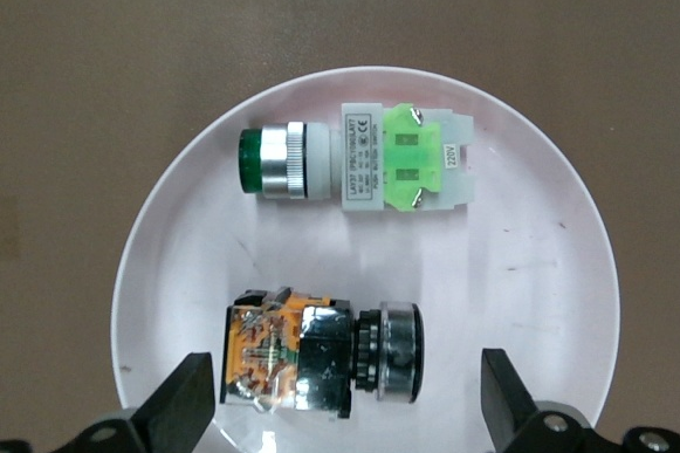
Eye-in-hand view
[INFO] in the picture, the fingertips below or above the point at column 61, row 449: Above.
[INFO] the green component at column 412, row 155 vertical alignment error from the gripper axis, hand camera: 75 mm up.
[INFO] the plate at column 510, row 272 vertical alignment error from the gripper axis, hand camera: 26 mm up.
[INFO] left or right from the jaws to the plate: Right.
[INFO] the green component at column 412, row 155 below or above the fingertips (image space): Above.
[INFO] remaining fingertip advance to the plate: 26 mm.
